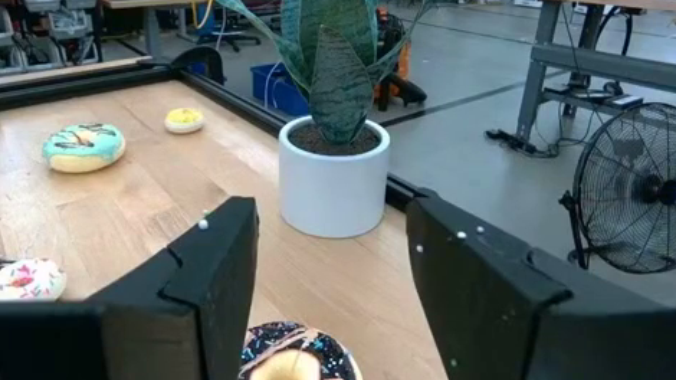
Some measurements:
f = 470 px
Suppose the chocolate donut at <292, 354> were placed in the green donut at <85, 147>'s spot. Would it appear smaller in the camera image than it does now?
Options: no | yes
yes
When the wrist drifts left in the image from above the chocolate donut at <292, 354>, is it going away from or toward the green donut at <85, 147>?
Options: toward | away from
toward
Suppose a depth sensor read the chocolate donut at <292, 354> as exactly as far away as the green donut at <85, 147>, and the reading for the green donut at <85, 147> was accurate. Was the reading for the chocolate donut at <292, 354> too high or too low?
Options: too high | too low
too high
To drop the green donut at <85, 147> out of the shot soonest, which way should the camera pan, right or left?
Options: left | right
right
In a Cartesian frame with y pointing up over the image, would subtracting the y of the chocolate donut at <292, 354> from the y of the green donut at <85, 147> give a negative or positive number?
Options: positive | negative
positive
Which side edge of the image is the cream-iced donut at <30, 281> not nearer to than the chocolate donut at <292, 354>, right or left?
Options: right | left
right
